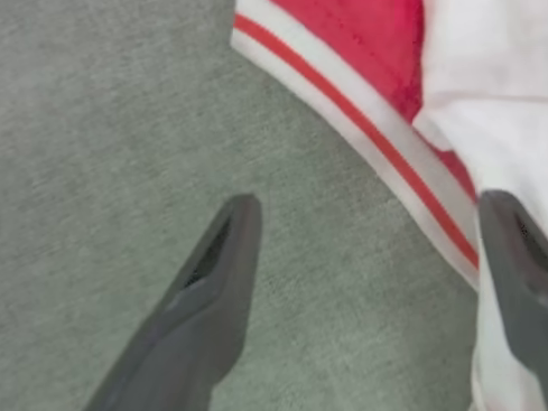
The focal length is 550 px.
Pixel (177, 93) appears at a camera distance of 17.0 cm.
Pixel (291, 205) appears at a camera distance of 16.4 cm.
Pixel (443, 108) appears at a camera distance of 13.4 cm.
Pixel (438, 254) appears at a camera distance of 15.8 cm.
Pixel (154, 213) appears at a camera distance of 17.1 cm.
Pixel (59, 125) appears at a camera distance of 17.7 cm.
